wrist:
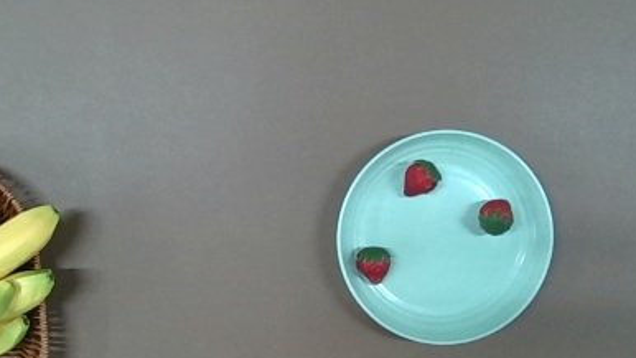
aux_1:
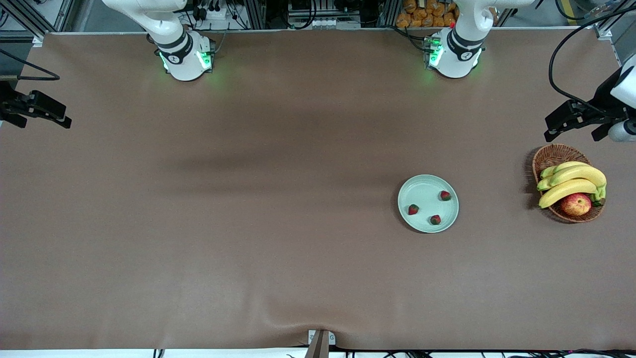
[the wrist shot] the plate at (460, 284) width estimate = 0.20 m
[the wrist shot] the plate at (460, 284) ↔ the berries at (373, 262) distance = 0.09 m
